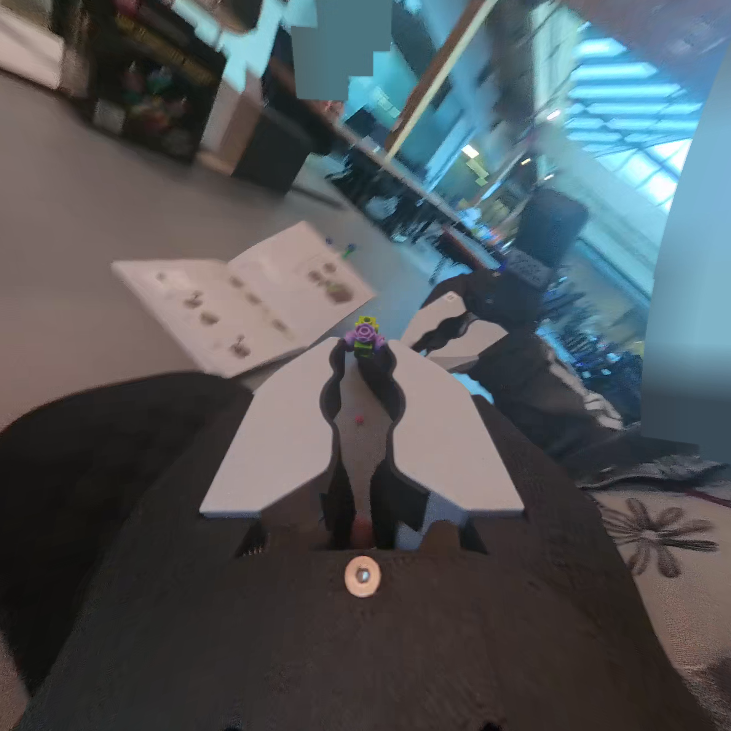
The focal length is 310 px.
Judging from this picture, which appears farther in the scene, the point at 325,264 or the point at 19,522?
the point at 325,264

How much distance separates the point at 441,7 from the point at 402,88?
3.132ft

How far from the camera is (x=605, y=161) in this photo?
451.8 centimetres

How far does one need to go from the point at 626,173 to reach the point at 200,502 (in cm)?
642.9

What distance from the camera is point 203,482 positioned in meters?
0.069

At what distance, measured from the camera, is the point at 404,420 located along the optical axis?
85mm

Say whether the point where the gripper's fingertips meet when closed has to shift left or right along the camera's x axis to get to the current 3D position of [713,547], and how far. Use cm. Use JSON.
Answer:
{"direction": "right", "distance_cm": 16.5}

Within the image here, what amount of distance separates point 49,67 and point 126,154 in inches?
5.43

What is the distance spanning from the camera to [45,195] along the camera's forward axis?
0.224 metres

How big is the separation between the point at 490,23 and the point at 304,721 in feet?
21.248

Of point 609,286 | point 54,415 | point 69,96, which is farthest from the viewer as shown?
point 609,286

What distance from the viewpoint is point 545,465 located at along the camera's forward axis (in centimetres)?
7.2

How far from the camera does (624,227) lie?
4575 mm

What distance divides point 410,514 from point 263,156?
1.879ft

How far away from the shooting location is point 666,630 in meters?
0.123

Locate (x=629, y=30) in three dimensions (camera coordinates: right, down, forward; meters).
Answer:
(2.397, -3.040, 2.784)

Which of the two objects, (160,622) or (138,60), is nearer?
(160,622)

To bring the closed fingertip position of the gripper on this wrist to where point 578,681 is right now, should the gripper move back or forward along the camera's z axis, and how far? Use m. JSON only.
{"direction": "back", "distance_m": 0.105}

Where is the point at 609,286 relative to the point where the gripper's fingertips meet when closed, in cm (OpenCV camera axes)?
(386.0, -124.7, 471.0)

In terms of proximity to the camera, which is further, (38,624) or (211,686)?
(38,624)

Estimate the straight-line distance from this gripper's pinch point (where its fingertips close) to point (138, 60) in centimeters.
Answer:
40.2

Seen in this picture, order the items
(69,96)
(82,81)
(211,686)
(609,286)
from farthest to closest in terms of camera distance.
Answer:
(609,286) → (69,96) → (82,81) → (211,686)

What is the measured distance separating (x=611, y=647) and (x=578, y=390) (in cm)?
36.0

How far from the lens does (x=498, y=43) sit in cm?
435.5

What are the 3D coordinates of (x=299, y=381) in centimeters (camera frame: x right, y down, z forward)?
(-2.2, 0.5, 10.0)

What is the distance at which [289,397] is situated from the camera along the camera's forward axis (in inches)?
3.69

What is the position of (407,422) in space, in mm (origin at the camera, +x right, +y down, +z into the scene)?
(12, 16, 84)
